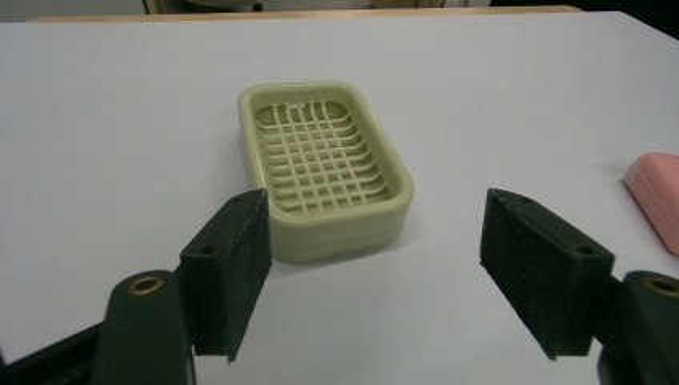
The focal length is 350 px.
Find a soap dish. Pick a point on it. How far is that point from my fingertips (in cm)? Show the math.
Where the fingertips would meet: at (369, 215), depth ≈ 11.4 cm
Soap dish: at (324, 166), depth ≈ 21.7 cm
Ahead = object depth - fingertip depth = 21.7 - 11.4 = 10.3 cm
Right of the fingertips ≈ -1.9 cm
Down from the fingertips ≈ -2.4 cm
Total distance = sqrt(ahead^2 + right^2 + down^2) = sqrt(10.3^2 + (-1.9)^2 + (-2.4)^2) = 10.7 cm
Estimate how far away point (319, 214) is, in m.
0.171
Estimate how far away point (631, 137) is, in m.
0.310
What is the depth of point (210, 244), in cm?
7.1
